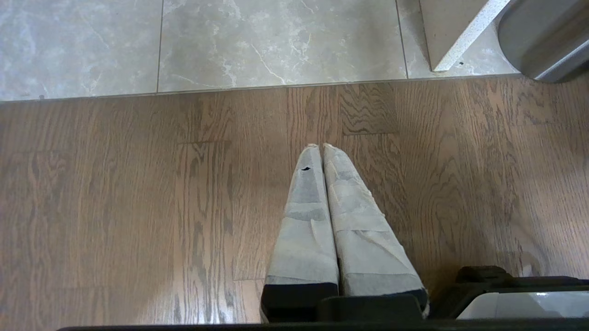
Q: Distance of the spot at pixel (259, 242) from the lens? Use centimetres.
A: 64.4
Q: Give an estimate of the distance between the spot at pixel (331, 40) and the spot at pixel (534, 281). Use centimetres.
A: 63.8
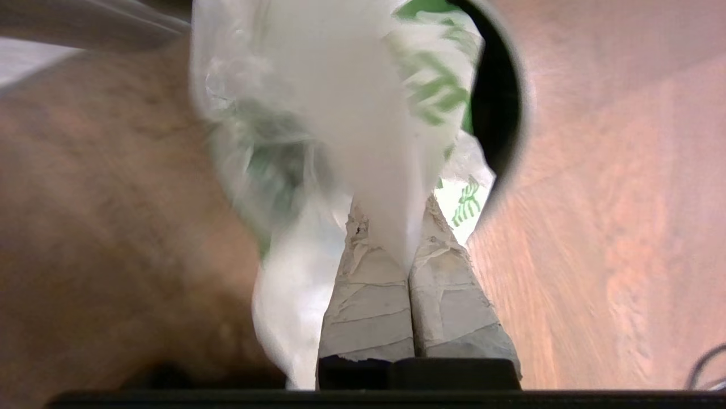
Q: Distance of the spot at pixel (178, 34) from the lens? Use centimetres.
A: 45.5
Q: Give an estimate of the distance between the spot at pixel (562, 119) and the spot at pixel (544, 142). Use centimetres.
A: 4.6
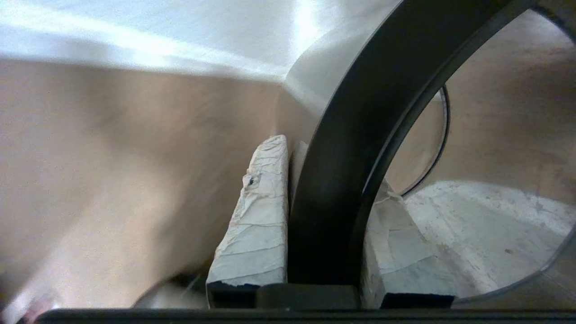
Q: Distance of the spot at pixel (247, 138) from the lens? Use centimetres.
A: 74.7
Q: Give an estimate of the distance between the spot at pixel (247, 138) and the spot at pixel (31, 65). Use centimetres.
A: 84.0
